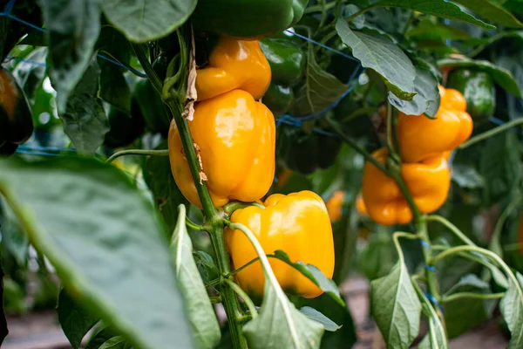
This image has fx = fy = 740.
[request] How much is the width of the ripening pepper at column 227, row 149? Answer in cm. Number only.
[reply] 8.6
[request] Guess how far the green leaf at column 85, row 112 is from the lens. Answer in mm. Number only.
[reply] 629
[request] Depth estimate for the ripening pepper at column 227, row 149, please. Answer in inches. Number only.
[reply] 22.4
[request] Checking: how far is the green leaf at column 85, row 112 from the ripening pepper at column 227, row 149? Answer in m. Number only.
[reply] 0.141
